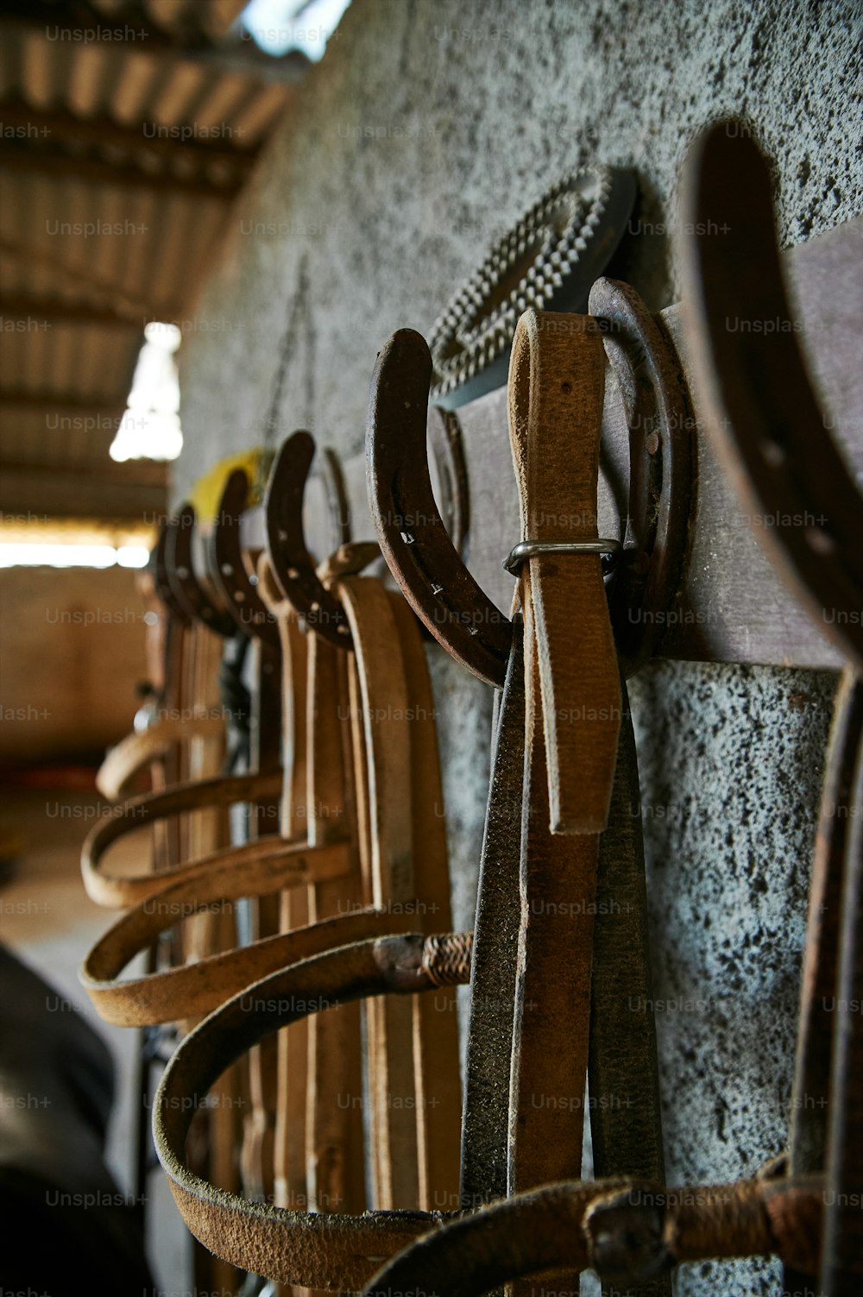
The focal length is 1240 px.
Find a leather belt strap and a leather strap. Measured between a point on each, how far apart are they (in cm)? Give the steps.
Leather belt strap: at (559, 739), depth ≈ 38.7 cm
Leather strap: at (288, 897), depth ≈ 67.8 cm
Offset across the image ≈ 15.9 cm
Depth offset = 67.8 - 38.7 = 29.1 cm
Straight-line distance = √(offset across the image² + depth offset²) = √(15.9² + 29.1²) = 33.2 cm
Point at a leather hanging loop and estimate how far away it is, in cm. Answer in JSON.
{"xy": [567, 579], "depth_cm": 40.8}
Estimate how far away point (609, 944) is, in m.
0.42
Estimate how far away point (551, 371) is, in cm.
41.9
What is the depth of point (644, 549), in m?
0.45
